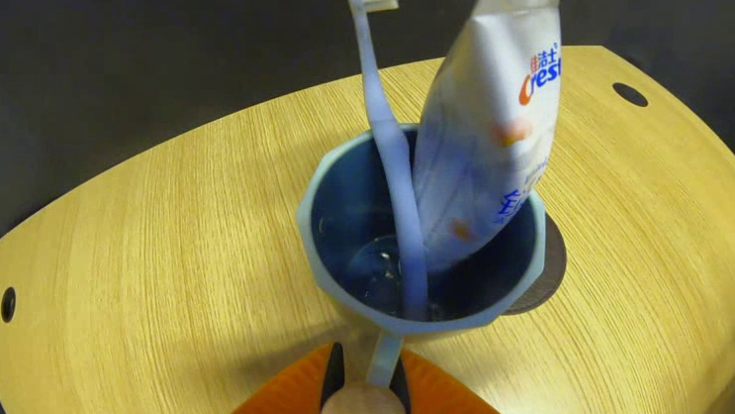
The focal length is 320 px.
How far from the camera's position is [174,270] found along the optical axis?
183 millimetres

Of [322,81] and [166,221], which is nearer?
[166,221]

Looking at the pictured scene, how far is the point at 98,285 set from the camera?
17.0 cm

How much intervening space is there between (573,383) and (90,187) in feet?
1.42

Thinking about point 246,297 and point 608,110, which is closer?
point 246,297

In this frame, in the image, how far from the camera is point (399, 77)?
262 millimetres

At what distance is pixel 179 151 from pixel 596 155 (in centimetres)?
35.4

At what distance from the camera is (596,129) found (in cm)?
22.3

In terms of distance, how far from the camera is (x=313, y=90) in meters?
0.27

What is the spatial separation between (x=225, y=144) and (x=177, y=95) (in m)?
0.07

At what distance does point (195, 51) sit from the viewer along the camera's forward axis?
18.5 centimetres

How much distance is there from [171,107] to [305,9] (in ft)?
0.47

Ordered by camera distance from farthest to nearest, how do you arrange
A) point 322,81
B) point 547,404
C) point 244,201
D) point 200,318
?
point 322,81
point 244,201
point 200,318
point 547,404

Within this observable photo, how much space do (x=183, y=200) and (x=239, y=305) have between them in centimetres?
10.6

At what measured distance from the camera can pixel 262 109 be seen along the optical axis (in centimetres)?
26.0

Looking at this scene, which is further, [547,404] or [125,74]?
[125,74]

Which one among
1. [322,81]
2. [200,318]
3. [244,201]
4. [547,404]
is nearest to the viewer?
[547,404]

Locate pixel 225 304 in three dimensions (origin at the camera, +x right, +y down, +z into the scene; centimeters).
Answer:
(-8.7, 6.8, 17.2)

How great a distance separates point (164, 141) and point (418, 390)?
29.7 centimetres

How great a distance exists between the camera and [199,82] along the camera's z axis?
0.21 meters

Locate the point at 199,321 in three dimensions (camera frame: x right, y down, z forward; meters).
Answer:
(-0.105, 0.080, 0.165)

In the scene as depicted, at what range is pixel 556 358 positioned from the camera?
0.14 metres

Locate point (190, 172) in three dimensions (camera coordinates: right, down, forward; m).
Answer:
(-0.143, -0.033, 0.227)
